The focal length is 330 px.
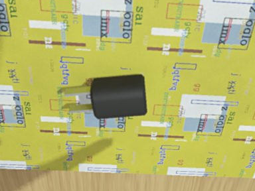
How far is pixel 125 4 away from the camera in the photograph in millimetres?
177

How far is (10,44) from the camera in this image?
0.627 ft

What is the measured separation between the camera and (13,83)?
0.206m

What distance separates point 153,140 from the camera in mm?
234

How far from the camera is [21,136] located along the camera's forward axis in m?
0.232

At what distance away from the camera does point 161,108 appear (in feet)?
0.714

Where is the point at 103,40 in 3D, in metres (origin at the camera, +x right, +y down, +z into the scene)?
(-0.014, -0.032, 0.189)

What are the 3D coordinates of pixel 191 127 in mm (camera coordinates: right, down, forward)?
(44, 22, 227)

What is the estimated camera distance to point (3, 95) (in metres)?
0.212

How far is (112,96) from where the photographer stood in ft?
0.615

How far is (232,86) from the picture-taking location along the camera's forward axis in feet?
0.680

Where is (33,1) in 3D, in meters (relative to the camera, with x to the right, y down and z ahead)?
(-0.050, -0.050, 0.176)
